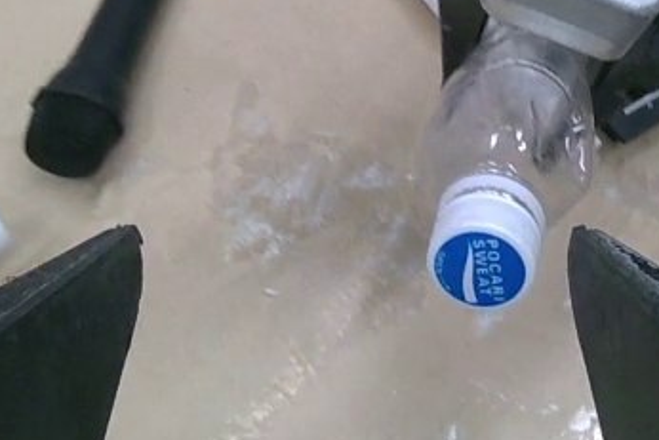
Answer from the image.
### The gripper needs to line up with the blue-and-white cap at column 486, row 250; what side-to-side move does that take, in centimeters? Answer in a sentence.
For the fingers to line up with the blue-and-white cap at column 486, row 250, the hand should shift 3.3 centimeters right.

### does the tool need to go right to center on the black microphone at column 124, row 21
No

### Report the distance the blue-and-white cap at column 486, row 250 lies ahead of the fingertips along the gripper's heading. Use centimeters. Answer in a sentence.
The approach-axis offset between the TCP and the blue-and-white cap at column 486, row 250 is 2.5 centimeters.

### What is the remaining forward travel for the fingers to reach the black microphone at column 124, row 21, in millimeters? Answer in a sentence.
The gripper's remaining advance to be level with the black microphone at column 124, row 21 is 249 millimeters.

